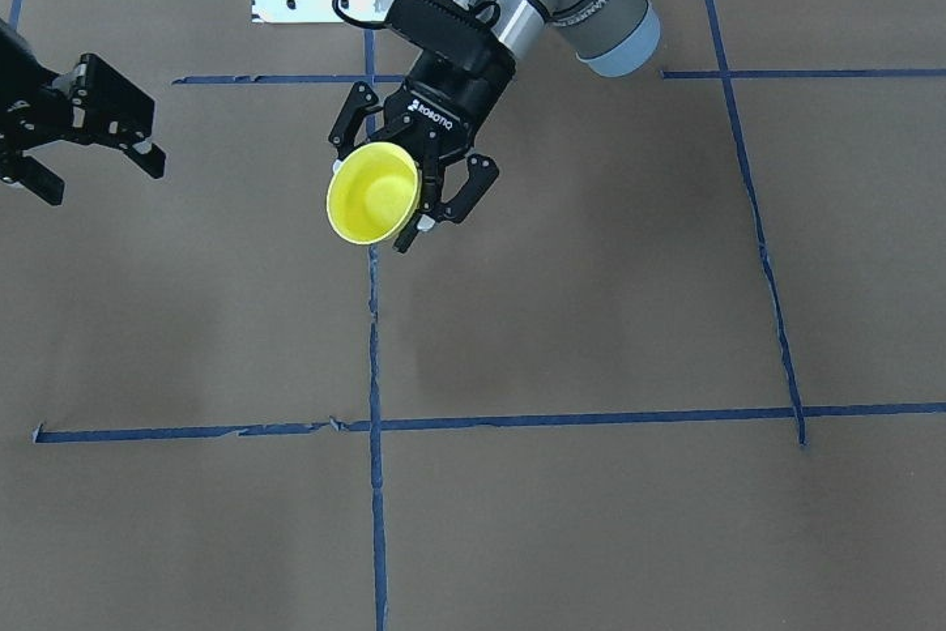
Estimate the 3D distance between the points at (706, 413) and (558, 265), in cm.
20.4
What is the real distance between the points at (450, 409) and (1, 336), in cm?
43.0
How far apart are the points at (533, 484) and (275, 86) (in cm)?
51.2
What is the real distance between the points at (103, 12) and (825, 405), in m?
0.875
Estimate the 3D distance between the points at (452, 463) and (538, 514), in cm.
9.0
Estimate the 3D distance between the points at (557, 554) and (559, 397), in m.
0.146
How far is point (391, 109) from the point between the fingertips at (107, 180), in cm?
23.2
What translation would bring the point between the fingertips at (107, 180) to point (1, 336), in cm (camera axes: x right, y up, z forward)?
-16.9, -11.9, 18.8
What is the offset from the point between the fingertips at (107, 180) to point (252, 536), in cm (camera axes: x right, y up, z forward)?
8.2, -29.2, 12.3
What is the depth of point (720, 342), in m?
0.883
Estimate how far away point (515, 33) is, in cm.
71.5
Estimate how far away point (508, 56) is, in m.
0.727
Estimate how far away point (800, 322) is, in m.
0.895
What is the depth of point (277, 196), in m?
0.930
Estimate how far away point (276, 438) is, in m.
0.823
